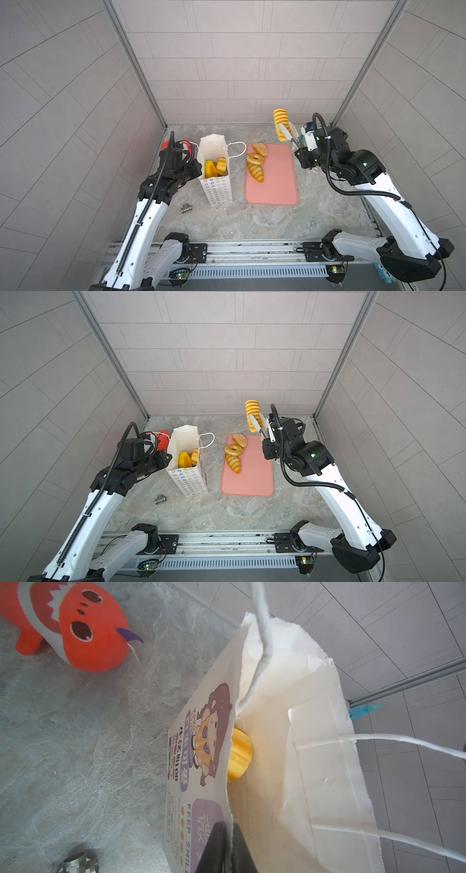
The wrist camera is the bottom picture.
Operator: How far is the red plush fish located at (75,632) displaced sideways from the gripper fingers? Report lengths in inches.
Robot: left: 7.8 inches
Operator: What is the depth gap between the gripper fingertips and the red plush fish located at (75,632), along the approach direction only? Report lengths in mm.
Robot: 193 millimeters
